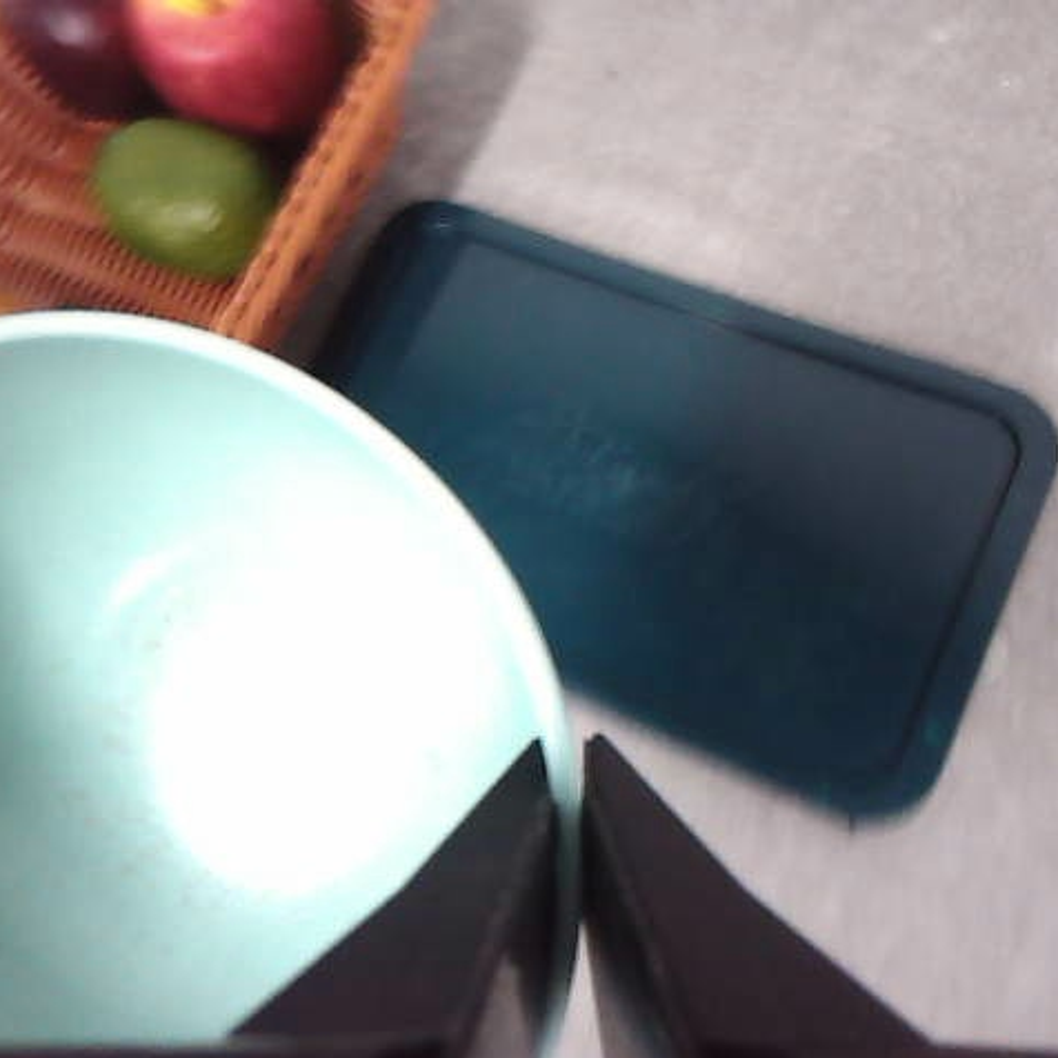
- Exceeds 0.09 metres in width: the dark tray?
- yes
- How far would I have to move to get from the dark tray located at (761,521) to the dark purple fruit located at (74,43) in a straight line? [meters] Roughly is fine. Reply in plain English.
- A straight line from the dark tray located at (761,521) to the dark purple fruit located at (74,43) would be 0.31 metres long.
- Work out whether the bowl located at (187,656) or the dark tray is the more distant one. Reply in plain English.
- Of the bowl located at (187,656) and the dark tray, the one farther from the camera is the dark tray.
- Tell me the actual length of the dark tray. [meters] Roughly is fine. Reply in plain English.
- Measured along its longest side, the dark tray is about 0.26 metres.
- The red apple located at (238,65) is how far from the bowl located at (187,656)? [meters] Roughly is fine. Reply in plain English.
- The estimated distance from the red apple located at (238,65) to the bowl located at (187,656) is 0.28 metres.
